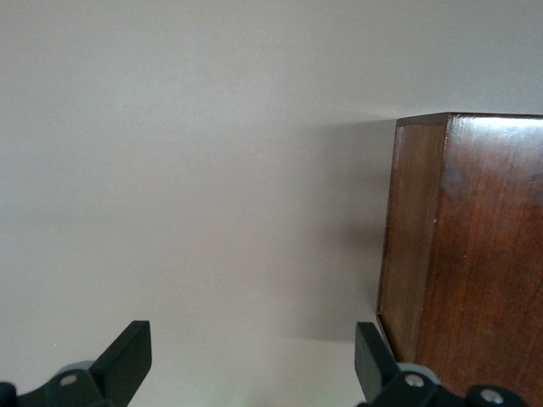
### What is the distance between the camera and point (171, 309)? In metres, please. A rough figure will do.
about 0.66 metres

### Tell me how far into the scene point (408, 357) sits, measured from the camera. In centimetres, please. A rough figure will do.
about 43 centimetres

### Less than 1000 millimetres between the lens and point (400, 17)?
yes

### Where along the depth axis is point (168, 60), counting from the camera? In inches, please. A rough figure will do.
about 22 inches

